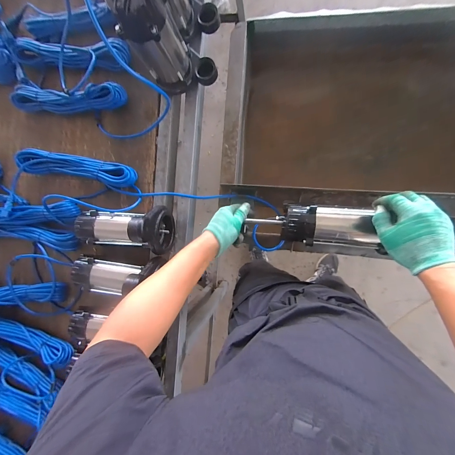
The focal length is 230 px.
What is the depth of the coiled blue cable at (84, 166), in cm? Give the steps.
Edges: (14, 158), (137, 178)
Real size ~ 35.0 cm
Size in pixels = sqrt((137 - 14)**2 + (178 - 158)**2) = 125 px
Depth = focal length * real size / size in pixels = 230 * 35.0 / 125 = 64.4 cm
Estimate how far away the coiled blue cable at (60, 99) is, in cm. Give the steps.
Edges: (10, 99), (128, 96)
Real size ~ 32.9 cm
Size in pixels = sqrt((128 - 10)**2 + (99 - 96)**2) = 118 px
Depth = focal length * real size / size in pixels = 230 * 32.9 / 118 = 64.1 cm
